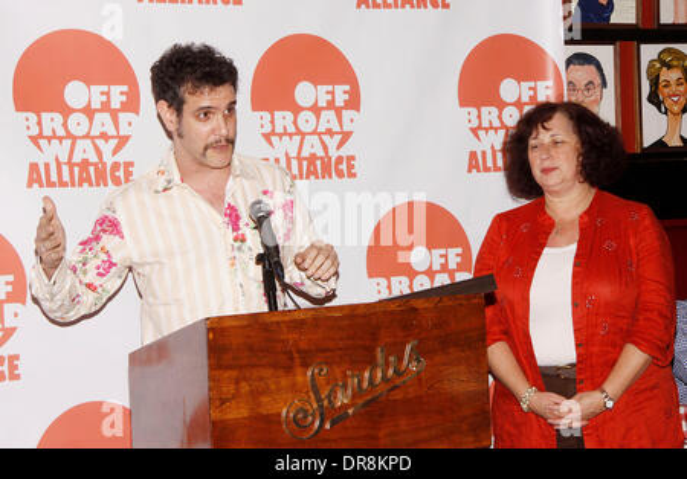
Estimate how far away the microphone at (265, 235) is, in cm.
205.7
